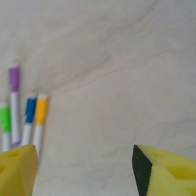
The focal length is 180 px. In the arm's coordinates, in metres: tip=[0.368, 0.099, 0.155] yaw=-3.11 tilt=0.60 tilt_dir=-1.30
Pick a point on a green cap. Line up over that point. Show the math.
Green cap: at (5, 118)
Where the gripper would land: (103, 126)
Offset right in the picture: about -0.132 m
Offset up in the picture: about 0.012 m
Picture right, in the arm's axes = (cos(yaw), sin(yaw)) = (cos(-3.11), sin(-3.11)) = (-1.000, -0.032)
Picture up, in the arm's axes = (-sin(yaw), cos(yaw)) = (0.032, -1.000)
Move = offset right * picture right + offset up * picture up = -0.132 * (-1.000, -0.032) + 0.012 * (0.032, -1.000) = (0.132, -0.008) m
New position = tip + move = (0.368, 0.099) + (0.132, -0.008) = (0.500, 0.091) m
Length of the move = sqrt(0.132^2 + (-0.008)^2) = 0.132 m
Lined up to begin with (within 0.02 m)? 0.132 >= 0.02, so no
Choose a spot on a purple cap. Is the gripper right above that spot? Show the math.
Purple cap: at (13, 78)
Where the gripper would land: (103, 126)
Offset right in the picture: about -0.121 m
Offset up in the picture: about 0.066 m
Picture right, in the arm's axes = (cos(yaw), sin(yaw)) = (cos(-3.11), sin(-3.11)) = (-1.000, -0.032)
Picture up, in the arm's axes = (-sin(yaw), cos(yaw)) = (0.032, -1.000)
Move = offset right * picture right + offset up * picture up = -0.121 * (-1.000, -0.032) + 0.066 * (0.032, -1.000) = (0.123, -0.062) m
New position = tip + move = (0.368, 0.099) + (0.123, -0.062) = (0.491, 0.037) m
Length of the move = sqrt(0.123^2 + (-0.062)^2) = 0.138 m
Lined up (within 0.02 m)? 0.138 >= 0.02, so no
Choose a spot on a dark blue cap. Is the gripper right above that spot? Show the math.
Dark blue cap: at (30, 108)
Where the gripper would land: (103, 126)
Offset right in the picture: about -0.094 m
Offset up in the picture: about 0.024 m
Picture right, in the arm's axes = (cos(yaw), sin(yaw)) = (cos(-3.11), sin(-3.11)) = (-1.000, -0.032)
Picture up, in the arm's axes = (-sin(yaw), cos(yaw)) = (0.032, -1.000)
Move = offset right * picture right + offset up * picture up = -0.094 * (-1.000, -0.032) + 0.024 * (0.032, -1.000) = (0.095, -0.021) m
New position = tip + move = (0.368, 0.099) + (0.095, -0.021) = (0.463, 0.078) m
Length of the move = sqrt(0.095^2 + (-0.021)^2) = 0.097 m
Lined up (within 0.02 m)? 0.097 >= 0.02, so no
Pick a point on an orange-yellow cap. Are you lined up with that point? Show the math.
Orange-yellow cap: at (41, 109)
Where the gripper would land: (103, 126)
Offset right in the picture: about -0.079 m
Offset up in the picture: about 0.023 m
Picture right, in the arm's axes = (cos(yaw), sin(yaw)) = (cos(-3.11), sin(-3.11)) = (-1.000, -0.032)
Picture up, in the arm's axes = (-sin(yaw), cos(yaw)) = (0.032, -1.000)
Move = offset right * picture right + offset up * picture up = -0.079 * (-1.000, -0.032) + 0.023 * (0.032, -1.000) = (0.080, -0.020) m
New position = tip + move = (0.368, 0.099) + (0.080, -0.020) = (0.448, 0.079) m
Length of the move = sqrt(0.080^2 + (-0.020)^2) = 0.082 m
Lined up (within 0.02 m)? 0.082 >= 0.02, so no
